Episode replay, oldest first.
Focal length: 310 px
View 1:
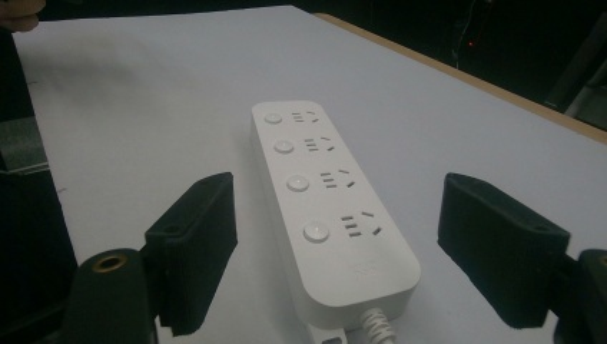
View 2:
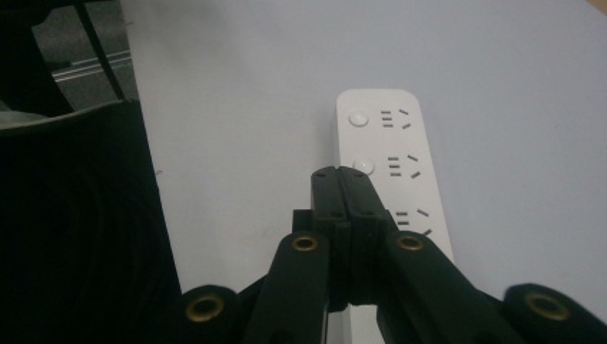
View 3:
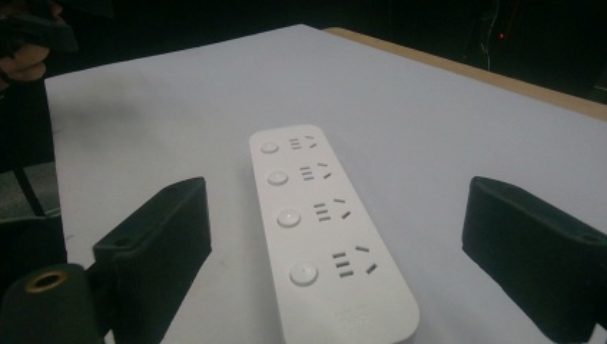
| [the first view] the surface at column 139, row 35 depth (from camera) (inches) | 19 |
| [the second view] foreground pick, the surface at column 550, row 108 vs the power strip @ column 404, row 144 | power strip @ column 404, row 144 |
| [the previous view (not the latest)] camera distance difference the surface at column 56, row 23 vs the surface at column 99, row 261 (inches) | 40 |
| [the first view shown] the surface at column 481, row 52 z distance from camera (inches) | 70 |
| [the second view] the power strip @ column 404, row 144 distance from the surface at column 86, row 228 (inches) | 11 |
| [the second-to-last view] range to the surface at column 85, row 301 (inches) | 10 |
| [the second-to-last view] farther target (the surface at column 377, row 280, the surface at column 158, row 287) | surface at column 158, row 287 |
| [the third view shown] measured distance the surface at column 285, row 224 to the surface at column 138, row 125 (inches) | 11 |
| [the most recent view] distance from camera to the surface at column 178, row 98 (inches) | 17 |
